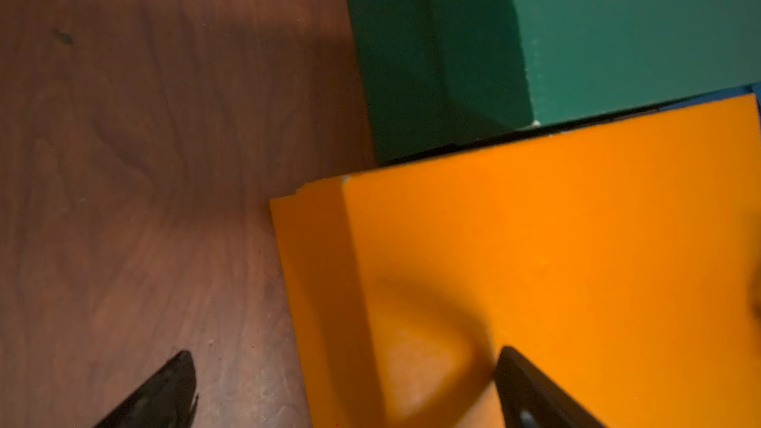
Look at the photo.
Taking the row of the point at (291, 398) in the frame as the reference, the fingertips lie above it.
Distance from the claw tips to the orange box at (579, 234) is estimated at 4 in.
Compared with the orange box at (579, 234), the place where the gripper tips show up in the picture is lower.
